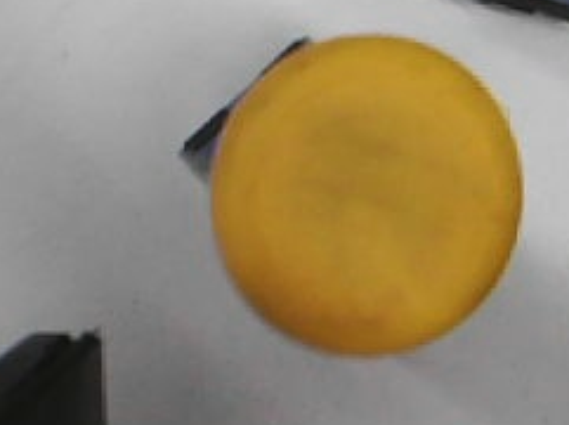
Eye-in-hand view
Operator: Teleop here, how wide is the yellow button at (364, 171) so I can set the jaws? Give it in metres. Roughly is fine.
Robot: Something like 0.04 metres.
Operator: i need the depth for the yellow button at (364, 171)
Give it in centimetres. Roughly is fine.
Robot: Somewhere near 14 centimetres.
